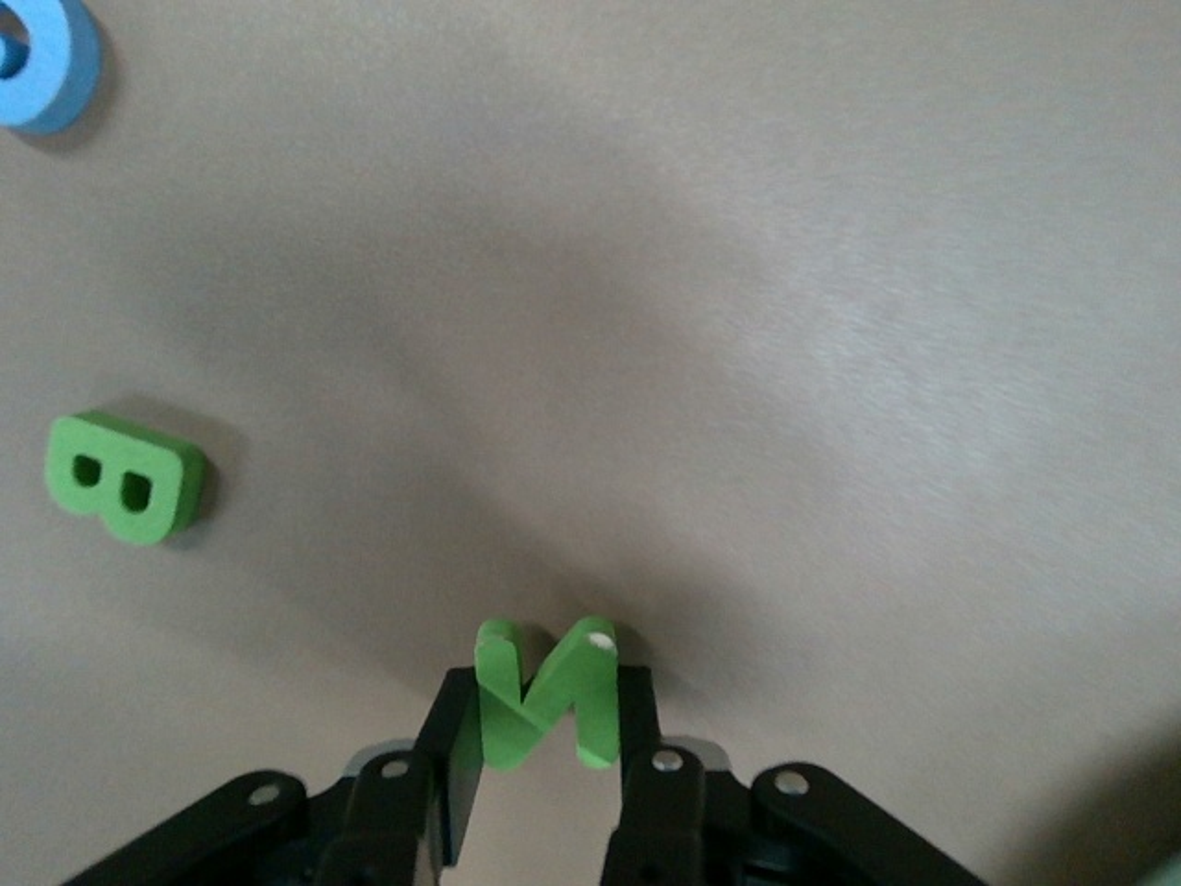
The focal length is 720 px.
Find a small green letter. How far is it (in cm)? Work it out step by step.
Location: (113, 469)
Edge pixels: (47, 454), (197, 505)
Size in pixels = √((197 − 47)² + (505 − 454)²) = 158 px
Physical size ≈ 3.3 cm
Depth = focal length × physical size ÷ size in pixels = 720 × 3.3 ÷ 158 = 15.0 cm
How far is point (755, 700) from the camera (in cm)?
16.2
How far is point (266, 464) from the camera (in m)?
0.16
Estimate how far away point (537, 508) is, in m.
0.16
